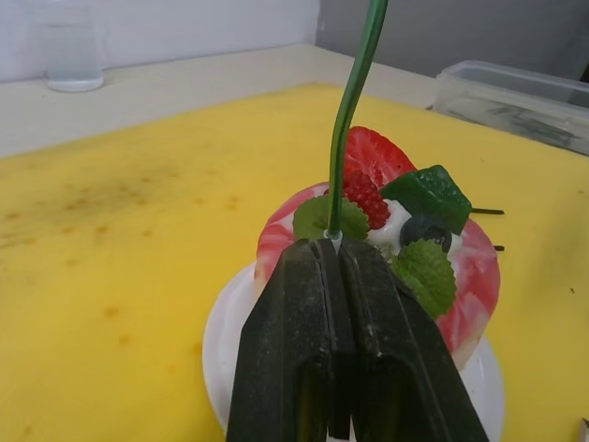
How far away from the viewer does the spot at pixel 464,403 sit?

About 2 inches

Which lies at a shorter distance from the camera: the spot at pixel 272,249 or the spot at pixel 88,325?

The spot at pixel 272,249

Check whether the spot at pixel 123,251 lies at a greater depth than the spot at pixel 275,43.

No

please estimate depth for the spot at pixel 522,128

About 17 inches

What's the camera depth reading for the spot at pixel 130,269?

About 8 inches

